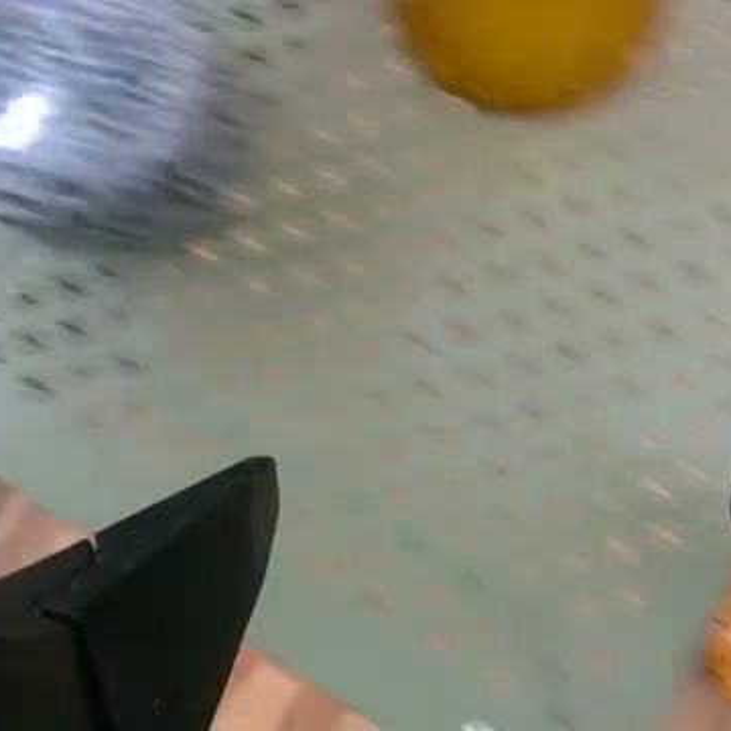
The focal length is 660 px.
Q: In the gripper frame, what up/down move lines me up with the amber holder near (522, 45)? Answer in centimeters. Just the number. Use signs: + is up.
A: 7.4
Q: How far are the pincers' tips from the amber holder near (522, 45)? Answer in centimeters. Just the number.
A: 10.1
